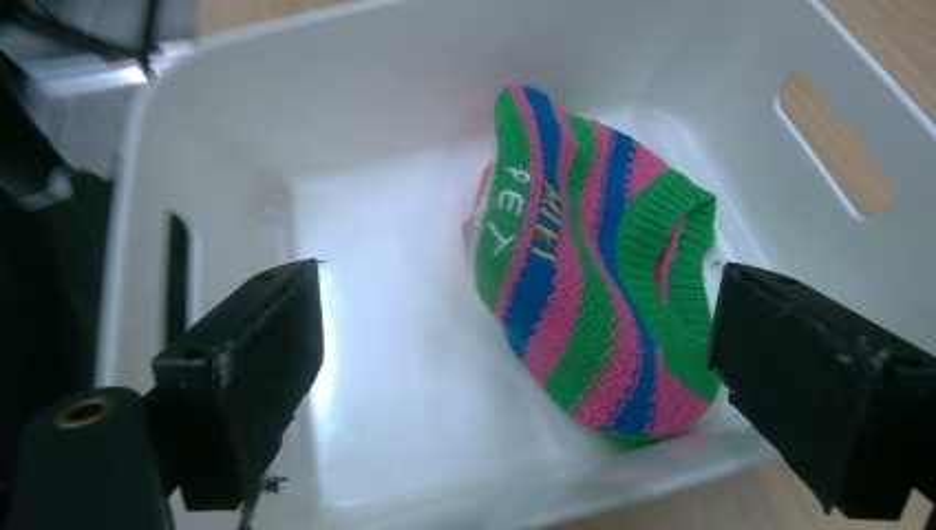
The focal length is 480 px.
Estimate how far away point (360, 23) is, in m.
0.21
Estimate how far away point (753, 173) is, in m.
0.25
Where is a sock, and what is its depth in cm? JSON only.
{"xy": [590, 274], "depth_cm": 19.4}
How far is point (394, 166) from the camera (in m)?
0.28
